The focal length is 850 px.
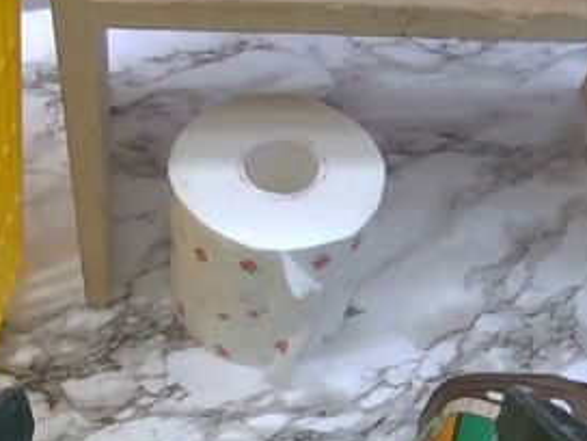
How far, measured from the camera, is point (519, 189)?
0.61 m

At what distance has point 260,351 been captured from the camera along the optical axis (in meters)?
0.47

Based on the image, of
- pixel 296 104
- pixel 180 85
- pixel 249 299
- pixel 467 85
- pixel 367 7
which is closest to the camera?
pixel 367 7

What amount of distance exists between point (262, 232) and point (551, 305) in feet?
0.78

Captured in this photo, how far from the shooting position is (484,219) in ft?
1.94

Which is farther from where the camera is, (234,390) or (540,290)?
(540,290)

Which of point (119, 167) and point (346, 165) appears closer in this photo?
point (346, 165)

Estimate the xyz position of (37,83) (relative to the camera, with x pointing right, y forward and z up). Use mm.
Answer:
(-184, 619, 97)

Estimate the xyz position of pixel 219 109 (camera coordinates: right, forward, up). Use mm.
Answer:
(-40, 458, 58)

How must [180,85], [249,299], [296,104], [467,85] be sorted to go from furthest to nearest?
[467,85] → [180,85] → [296,104] → [249,299]

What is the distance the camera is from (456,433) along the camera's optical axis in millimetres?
381

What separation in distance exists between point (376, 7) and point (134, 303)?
23.8cm

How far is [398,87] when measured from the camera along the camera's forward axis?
668 mm

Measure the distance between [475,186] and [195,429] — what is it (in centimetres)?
27.5

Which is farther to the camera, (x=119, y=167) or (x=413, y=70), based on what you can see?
(x=413, y=70)

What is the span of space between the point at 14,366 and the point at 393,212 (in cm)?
26.7

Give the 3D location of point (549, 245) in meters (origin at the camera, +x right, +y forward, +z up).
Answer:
(0.176, 0.582, -0.018)

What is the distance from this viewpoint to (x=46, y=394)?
463 mm

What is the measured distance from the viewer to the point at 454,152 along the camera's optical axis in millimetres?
630

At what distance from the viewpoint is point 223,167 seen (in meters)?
0.43

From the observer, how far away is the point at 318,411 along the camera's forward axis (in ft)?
1.57

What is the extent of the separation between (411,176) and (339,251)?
20.2 cm

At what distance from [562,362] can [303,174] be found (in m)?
0.21
